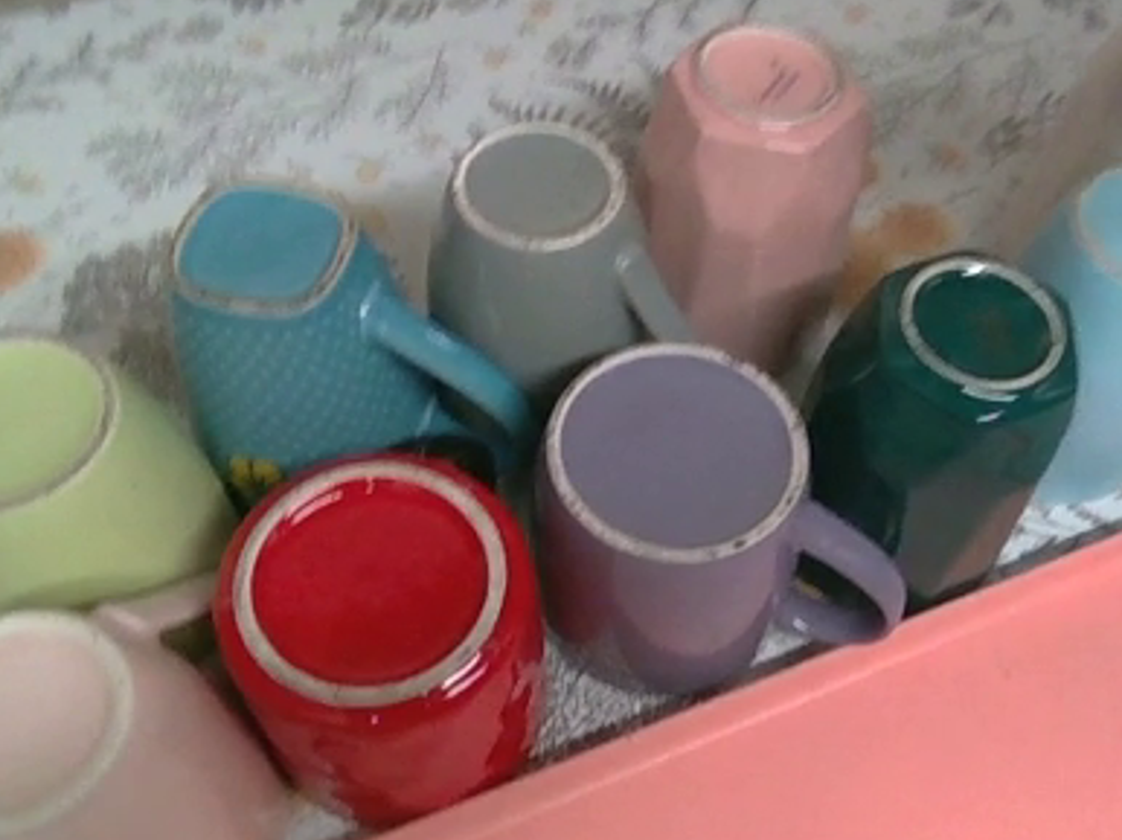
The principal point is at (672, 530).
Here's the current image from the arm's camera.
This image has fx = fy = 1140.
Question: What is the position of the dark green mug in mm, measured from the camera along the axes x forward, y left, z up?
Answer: (307, -73, 39)

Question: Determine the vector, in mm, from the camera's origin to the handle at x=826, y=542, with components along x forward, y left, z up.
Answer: (329, -45, -3)

